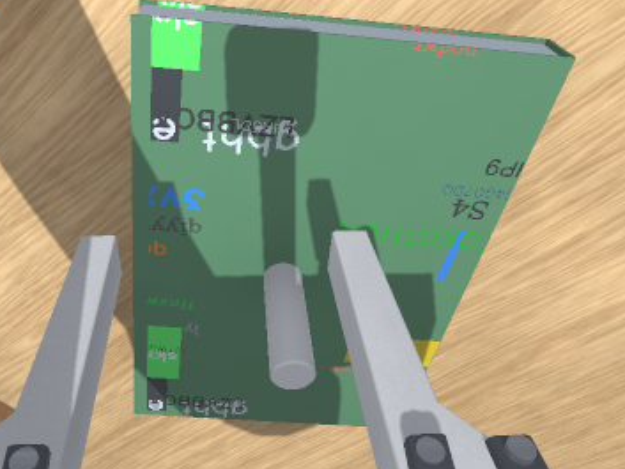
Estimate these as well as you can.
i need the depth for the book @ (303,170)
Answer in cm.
23 cm
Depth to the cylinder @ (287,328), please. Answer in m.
0.23 m
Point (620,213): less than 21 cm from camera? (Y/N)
N
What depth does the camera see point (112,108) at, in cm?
22 cm
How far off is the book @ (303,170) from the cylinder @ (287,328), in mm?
67 mm
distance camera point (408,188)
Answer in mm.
245 mm
